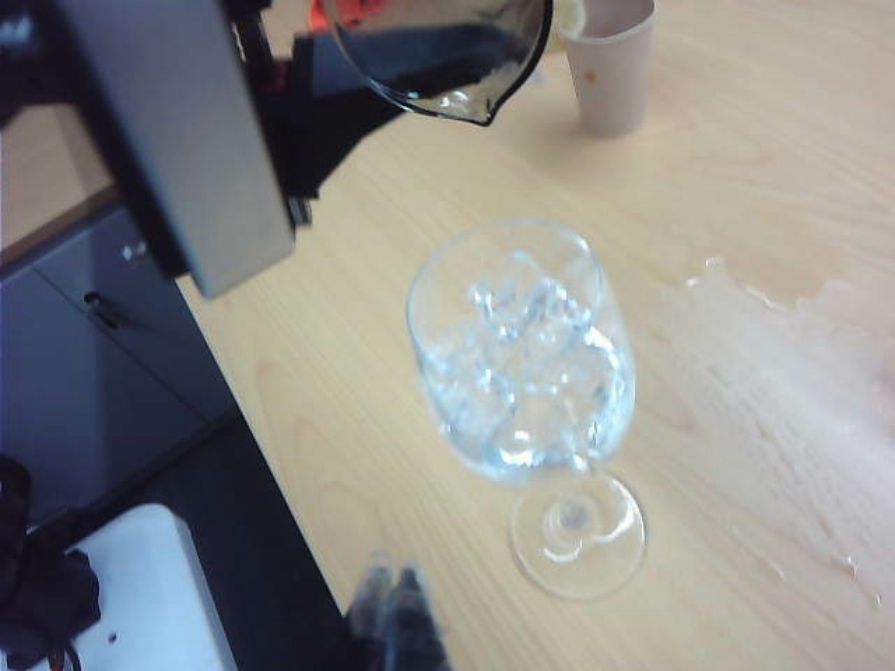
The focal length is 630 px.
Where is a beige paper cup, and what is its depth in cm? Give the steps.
Position in the image: (610, 52)
Edge pixels: (571, 67), (648, 67)
Apparent span = 648 − 571 = 77 px
Actual span ≈ 5.8 cm
Distance from the camera = focal length × actual span / apparent span = 630 × 5.8 / 77 = 47.5 cm
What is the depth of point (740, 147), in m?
0.493
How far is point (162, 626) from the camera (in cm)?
39.5
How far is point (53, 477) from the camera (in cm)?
126.1
